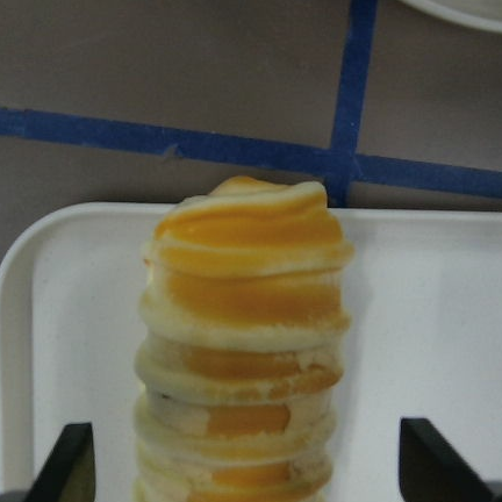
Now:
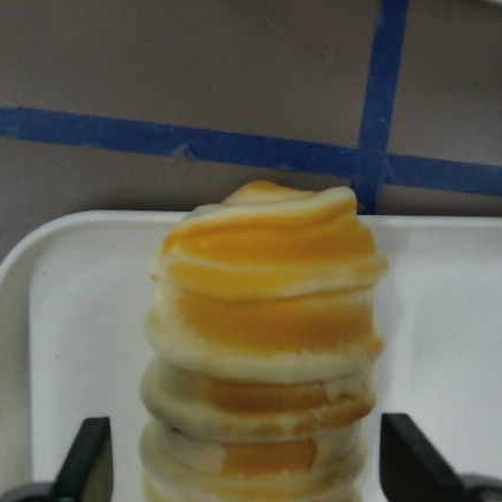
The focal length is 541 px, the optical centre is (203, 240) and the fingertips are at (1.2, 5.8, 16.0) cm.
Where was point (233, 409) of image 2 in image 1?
[217, 376]
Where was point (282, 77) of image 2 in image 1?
[263, 85]
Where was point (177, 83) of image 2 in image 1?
[168, 89]
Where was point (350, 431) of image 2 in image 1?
[320, 398]
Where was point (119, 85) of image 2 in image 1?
[116, 91]
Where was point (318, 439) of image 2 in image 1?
[291, 404]
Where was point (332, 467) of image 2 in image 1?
[304, 430]
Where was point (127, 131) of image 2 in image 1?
[123, 132]
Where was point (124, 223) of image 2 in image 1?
[120, 214]
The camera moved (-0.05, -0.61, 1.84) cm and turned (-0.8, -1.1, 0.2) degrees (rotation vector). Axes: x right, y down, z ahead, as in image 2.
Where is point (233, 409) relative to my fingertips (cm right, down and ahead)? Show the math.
Match in image 1: (217, 376)
Lens distortion: small
Corrected for the turn = (217, 376) rotated by (0.8, 1.1, -0.2) degrees = (228, 368)
Disparity in y = 368 - 409 = -41 px
Pixels from centre = 368 - 240 = 128 px
Depth = (focal length * move down - pixels from centre * move ahead) / disparity = (541 * (-0.61) - 128 * 1.84) / (-41) = (-330.01 - 235.52) / (-41) = -565.53 / (-41) = 13.8 cm
Right of the camera = (x - centre x) * depth / focal length = (233 - 203) * 13.8 / 541 = 0.8 cm
Down from the camera = (y - centre y) * depth / focal length = (409 - 240) * 13.8 / 541 = 4.3 cm
Offset = (right, down, depth) - fingertips = (0.8, 4.3, 13.8) - (1.2, 5.8, 16.0) = (-0.4, -1.5, -2.2) cm
Is that point where the fingertips would close? maybe
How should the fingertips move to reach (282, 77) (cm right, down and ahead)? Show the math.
Match in image 1: (263, 85)
Lens distortion: small
Corrected for the turn = (263, 85) rotated by (0.8, 1.1, -0.2) degrees = (273, 76)
Disparity in x = 273 - 282 = -9 px, too small to triangulate
Depth: about 17.0 cm
Right of the camera = (x - centre x) * depth / focal length = (282 - 203) * 17.0 / 541 = 2.5 cm
Down from the camera = (y - centre y) * depth / focal length = (77 - 240) * 17.0 / 541 = -5.1 cm
Offset = (right, down, depth) - fingertips = (2.5, -5.1, 17.0) - (1.2, 5.8, 16.0) = (1.3, -10.9, 1.0) cm
Is that point where the fingertips would close? no
